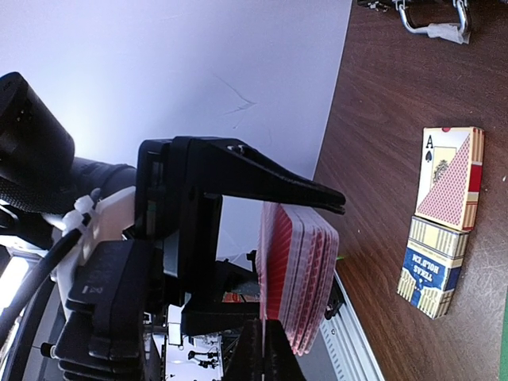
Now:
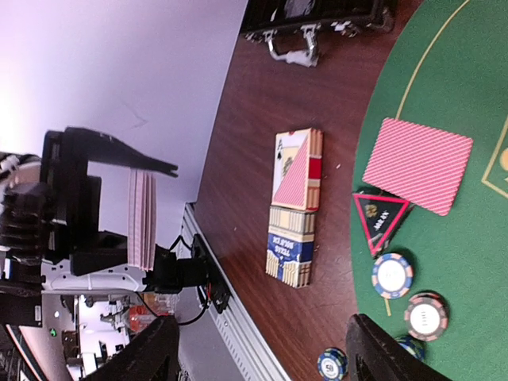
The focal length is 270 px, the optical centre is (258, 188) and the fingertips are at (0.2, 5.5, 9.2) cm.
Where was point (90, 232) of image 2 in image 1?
[206, 269]
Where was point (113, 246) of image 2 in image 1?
[236, 287]
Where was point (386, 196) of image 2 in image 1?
out of view
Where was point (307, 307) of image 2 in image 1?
[438, 339]
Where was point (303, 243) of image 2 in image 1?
[451, 269]
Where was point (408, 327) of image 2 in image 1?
out of view
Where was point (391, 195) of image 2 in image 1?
out of view
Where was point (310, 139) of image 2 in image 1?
[473, 141]
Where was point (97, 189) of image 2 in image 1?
[217, 213]
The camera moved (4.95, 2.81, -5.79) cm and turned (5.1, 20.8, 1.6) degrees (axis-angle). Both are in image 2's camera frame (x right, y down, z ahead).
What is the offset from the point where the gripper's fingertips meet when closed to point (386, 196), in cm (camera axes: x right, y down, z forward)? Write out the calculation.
Same point in image 1: out of view, so can't triangulate
Depth by eye ≈ 21.4 cm
Right of the camera ≈ 11.1 cm
Down from the camera ≈ 0.7 cm
Offset = (right, down, depth) − fingertips = (11.1, 0.7, 21.4) − (0.2, 5.5, 9.2) = (10.9, -4.8, 12.2) cm
Would the fingertips close on that exact spot? no
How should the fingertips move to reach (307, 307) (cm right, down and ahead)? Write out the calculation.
Same point in image 1: (438, 339)
Lens distortion: too large to triangulate
Depth by eye ≈ 30.6 cm
Right of the camera ≈ 6.1 cm
Down from the camera ≈ 14.6 cm
Offset = (right, down, depth) − fingertips = (6.1, 14.6, 30.6) − (0.2, 5.5, 9.2) = (5.9, 9.1, 21.4) cm
Would the fingertips close on that exact spot? no
